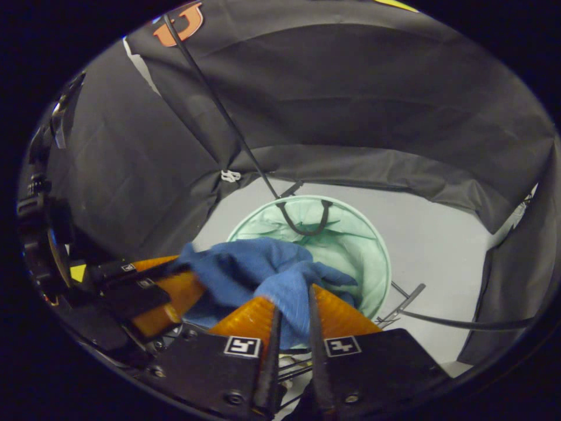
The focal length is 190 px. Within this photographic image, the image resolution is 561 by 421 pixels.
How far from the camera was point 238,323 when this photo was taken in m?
0.089

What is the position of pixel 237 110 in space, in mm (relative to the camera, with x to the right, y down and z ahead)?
(-183, -462, 645)

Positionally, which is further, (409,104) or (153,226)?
(153,226)

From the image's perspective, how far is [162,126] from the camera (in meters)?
0.698

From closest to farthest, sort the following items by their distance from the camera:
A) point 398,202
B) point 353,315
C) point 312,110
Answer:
point 353,315 → point 312,110 → point 398,202

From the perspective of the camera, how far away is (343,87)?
0.438 metres

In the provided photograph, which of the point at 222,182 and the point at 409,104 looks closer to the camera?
the point at 409,104

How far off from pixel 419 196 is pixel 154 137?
4.414ft

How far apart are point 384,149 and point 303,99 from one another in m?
0.395

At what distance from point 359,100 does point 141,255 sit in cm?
137.1

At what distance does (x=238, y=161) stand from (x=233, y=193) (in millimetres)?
227

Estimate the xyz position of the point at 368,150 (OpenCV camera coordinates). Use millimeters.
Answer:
(362, -288, 680)

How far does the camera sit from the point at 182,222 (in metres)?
1.064

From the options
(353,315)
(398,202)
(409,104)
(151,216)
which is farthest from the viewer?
(151,216)

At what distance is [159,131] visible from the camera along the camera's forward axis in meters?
0.703

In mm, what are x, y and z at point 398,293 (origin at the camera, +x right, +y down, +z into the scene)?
(465, 374, 562)

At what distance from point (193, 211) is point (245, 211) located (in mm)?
368

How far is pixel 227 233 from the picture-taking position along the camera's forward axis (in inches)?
38.53

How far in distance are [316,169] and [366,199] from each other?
0.953ft

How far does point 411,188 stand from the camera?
718 mm

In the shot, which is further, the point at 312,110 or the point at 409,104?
the point at 312,110

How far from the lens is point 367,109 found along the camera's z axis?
48.6 centimetres

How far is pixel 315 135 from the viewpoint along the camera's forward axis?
701 millimetres
